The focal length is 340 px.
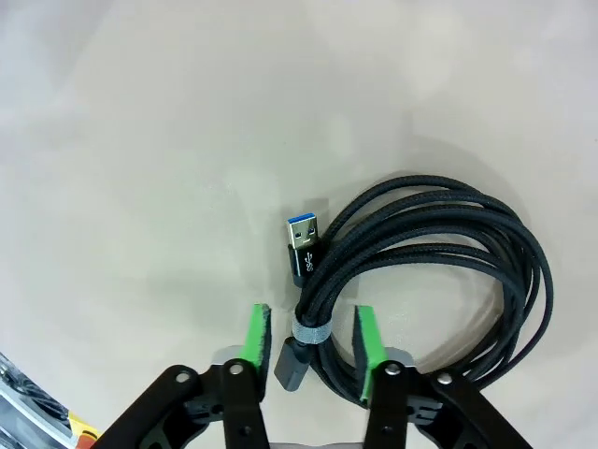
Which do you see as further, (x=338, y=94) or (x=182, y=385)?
(x=338, y=94)

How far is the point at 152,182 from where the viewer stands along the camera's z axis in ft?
0.492

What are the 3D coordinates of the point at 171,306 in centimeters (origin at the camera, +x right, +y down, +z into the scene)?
(-7.3, 4.2, 17.8)

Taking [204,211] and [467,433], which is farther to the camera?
[204,211]

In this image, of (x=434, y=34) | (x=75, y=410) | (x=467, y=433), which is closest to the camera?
(x=467, y=433)

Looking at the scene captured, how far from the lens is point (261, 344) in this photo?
115 millimetres

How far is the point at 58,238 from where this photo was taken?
0.554ft

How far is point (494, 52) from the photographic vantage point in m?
0.113

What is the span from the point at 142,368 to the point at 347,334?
0.473ft

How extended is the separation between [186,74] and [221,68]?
0.016 meters

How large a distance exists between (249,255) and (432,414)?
0.352 feet

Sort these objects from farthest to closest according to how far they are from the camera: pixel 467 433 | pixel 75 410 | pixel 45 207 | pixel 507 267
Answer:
pixel 75 410
pixel 45 207
pixel 507 267
pixel 467 433

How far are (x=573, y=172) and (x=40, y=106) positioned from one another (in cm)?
28.3

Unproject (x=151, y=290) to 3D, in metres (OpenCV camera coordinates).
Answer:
(-0.084, 0.033, 0.175)

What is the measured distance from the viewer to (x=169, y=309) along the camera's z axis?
0.589 ft

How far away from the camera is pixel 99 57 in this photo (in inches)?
4.96

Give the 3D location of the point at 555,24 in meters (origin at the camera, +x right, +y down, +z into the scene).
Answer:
(0.118, -0.096, 0.102)

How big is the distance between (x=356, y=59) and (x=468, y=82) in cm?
4.9

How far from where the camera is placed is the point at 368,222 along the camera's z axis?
0.132 metres

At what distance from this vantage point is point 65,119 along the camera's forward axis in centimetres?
13.9

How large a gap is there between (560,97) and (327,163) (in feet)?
0.388

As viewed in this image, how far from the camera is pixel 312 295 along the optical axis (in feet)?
0.480
